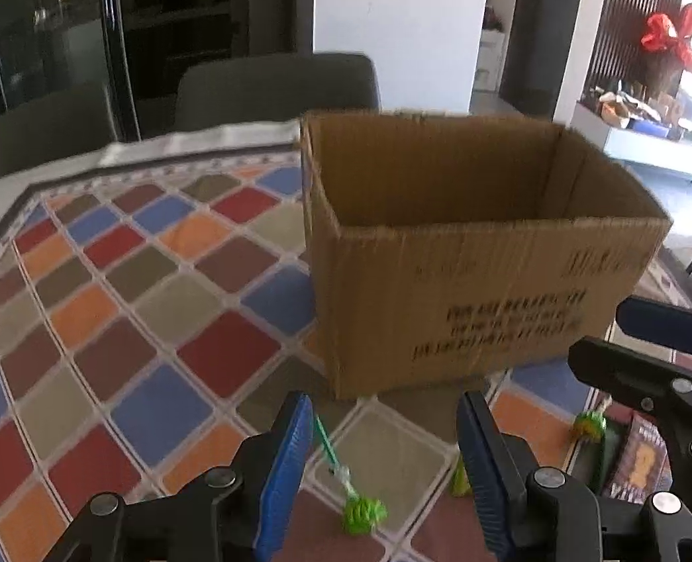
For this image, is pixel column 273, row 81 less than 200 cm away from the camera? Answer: yes
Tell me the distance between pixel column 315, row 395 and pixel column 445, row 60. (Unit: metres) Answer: 1.392 m
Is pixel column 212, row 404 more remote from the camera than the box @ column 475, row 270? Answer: yes
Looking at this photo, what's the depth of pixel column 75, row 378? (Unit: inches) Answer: 11.4 in
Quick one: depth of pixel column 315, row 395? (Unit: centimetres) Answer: 28.6 cm
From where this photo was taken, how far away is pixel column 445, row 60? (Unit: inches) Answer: 50.9 in
